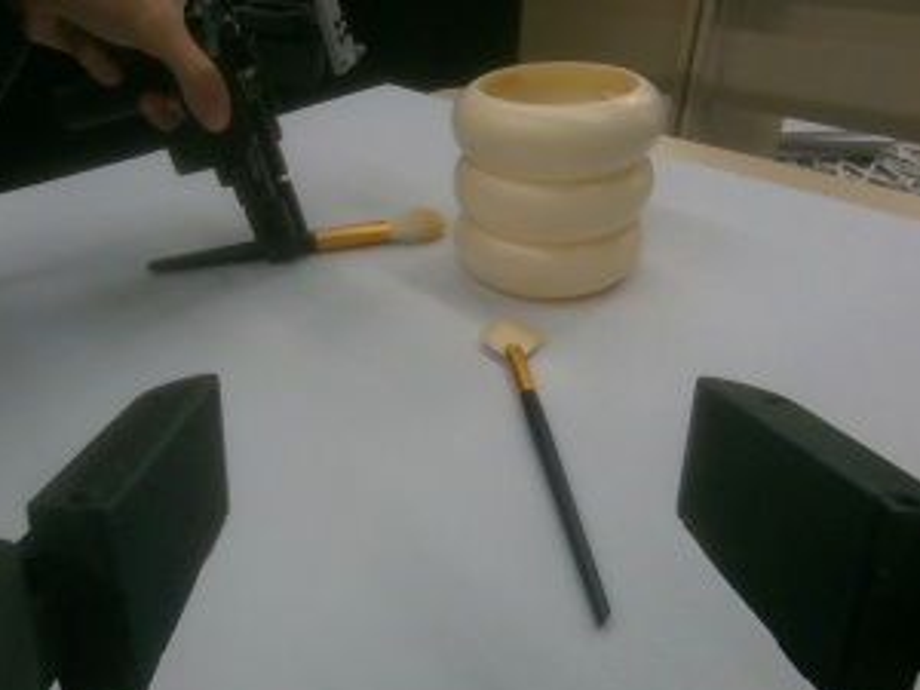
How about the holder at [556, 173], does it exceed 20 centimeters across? No
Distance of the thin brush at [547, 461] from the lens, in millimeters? Around 251 millimeters.
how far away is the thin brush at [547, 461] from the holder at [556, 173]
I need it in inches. It's about 5.4 inches.
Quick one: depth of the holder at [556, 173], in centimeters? The depth is 30.5 centimeters.
